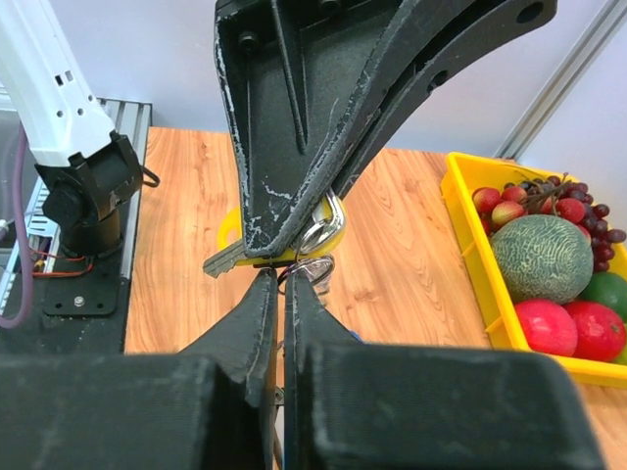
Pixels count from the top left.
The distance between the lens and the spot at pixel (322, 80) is 131 millimetres.
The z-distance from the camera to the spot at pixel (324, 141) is 126 millimetres.
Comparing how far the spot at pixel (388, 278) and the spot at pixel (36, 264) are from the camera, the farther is the spot at pixel (388, 278).
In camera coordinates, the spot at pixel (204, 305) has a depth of 470 millimetres.
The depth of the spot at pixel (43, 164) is 356 millimetres.
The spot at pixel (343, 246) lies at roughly 591 millimetres from the camera.
